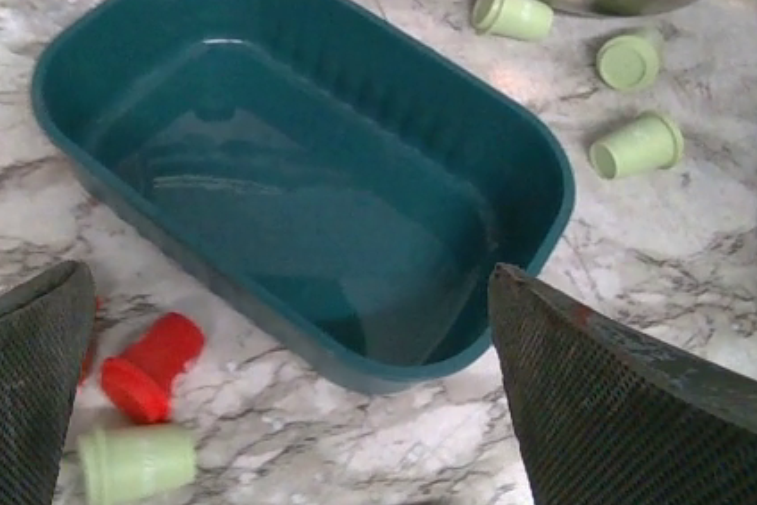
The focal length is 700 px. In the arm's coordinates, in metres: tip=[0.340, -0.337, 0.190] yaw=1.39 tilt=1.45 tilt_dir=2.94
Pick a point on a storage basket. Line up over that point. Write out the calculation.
Storage basket: pixel (297, 156)
Where the gripper would land: (224, 462)
Offset right in the picture ≈ 0.031 m
Offset up in the picture ≈ 0.162 m
Picture right, in the arm's axes = (cos(yaw), sin(yaw)) = (cos(1.39), sin(1.39)) = (0.180, 0.984)
Picture up, in the arm's axes = (-sin(yaw), cos(yaw)) = (-0.984, 0.180)
Move = offset right * picture right + offset up * picture up = 0.031 * (0.180, 0.984) + 0.162 * (-0.984, 0.180) = (-0.154, 0.060) m
Target = tip + move = (0.340, -0.337) + (-0.154, 0.060) = (0.186, -0.277) m
Distance to move = sqrt((-0.154)^2 + 0.060^2) = 0.165 m
Lined up already (within 0.02 m)? 0.165 >= 0.02, so no
